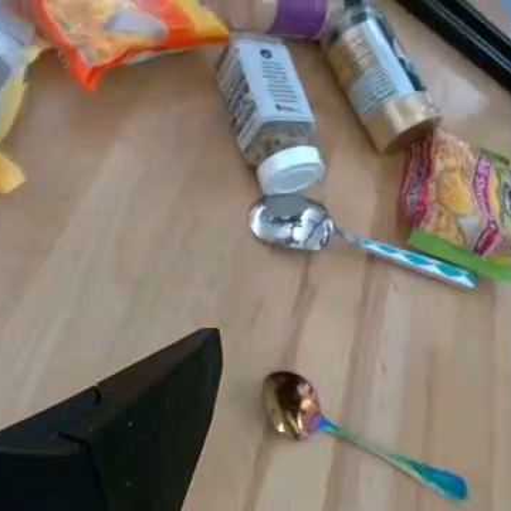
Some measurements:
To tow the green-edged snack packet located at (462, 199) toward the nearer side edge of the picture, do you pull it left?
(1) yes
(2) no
2
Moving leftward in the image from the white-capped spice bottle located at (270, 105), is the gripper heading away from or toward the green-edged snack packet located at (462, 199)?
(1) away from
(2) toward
1
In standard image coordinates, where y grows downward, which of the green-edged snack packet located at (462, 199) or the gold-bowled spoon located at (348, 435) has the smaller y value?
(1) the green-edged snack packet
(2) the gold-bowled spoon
1
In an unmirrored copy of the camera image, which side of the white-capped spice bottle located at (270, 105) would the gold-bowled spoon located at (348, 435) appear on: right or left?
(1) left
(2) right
2
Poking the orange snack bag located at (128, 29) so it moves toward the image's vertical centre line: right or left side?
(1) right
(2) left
2
